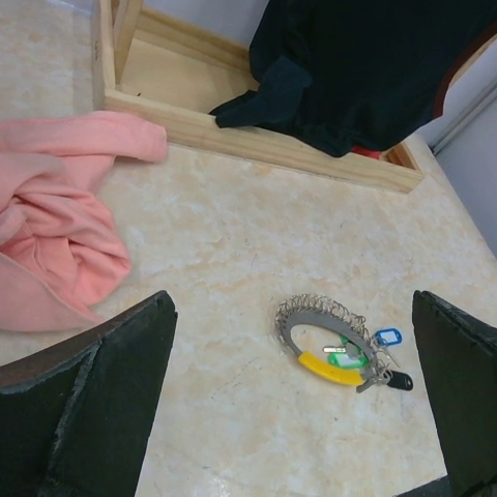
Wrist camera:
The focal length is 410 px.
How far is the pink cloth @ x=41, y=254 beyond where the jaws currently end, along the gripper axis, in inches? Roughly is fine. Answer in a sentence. Looking down the gripper's axis, the fingertips are behind the pink cloth @ x=41, y=254 by 5 inches.
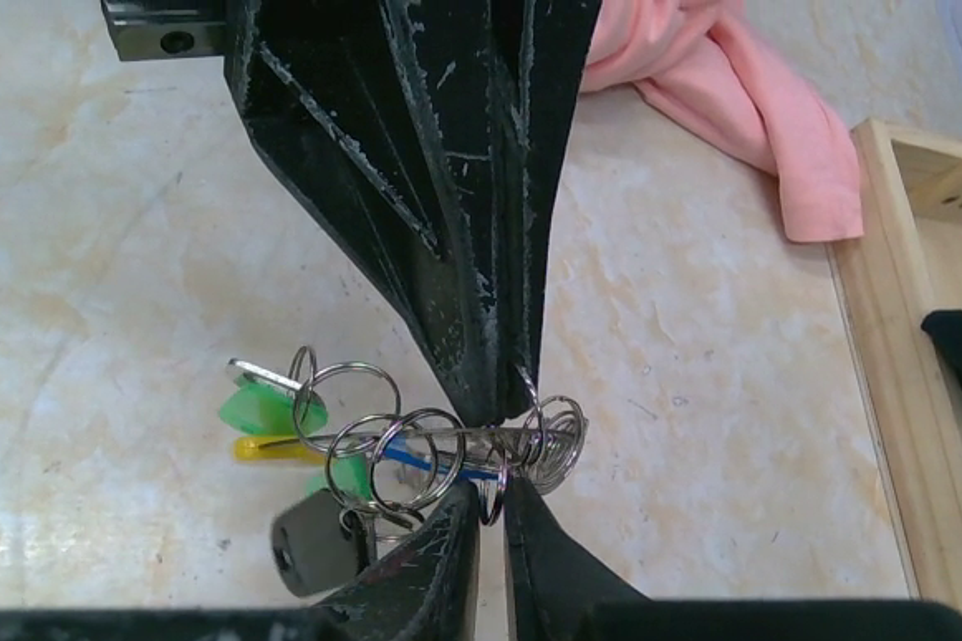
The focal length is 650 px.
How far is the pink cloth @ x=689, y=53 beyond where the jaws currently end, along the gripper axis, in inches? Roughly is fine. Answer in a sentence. Looking down the gripper's axis, the fingertips are behind the pink cloth @ x=689, y=53 by 13 inches.
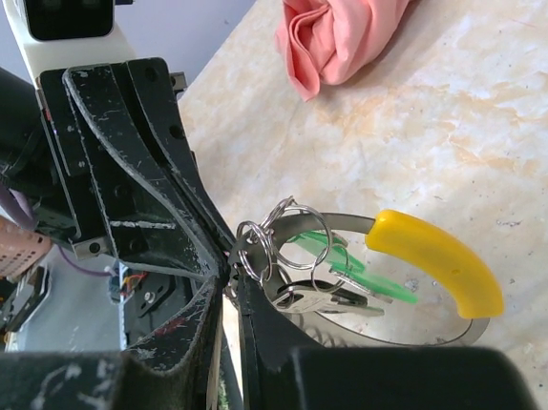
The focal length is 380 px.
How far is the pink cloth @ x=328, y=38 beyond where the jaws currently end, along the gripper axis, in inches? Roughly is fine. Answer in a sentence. Looking down the gripper's axis, the fingertips are behind the pink cloth @ x=328, y=38 by 10 inches.
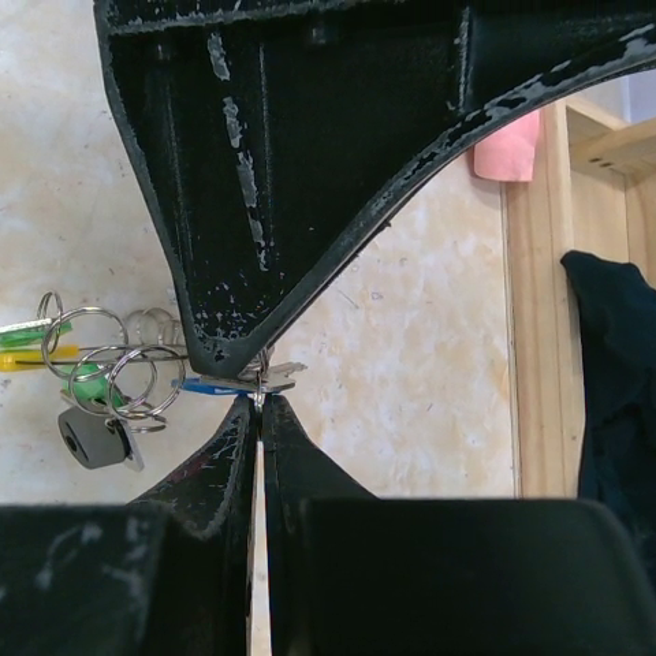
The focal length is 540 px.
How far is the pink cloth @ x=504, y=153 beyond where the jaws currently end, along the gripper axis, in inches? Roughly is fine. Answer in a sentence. Looking down the gripper's axis, the fingertips are behind the pink cloth @ x=504, y=153 by 11 inches.
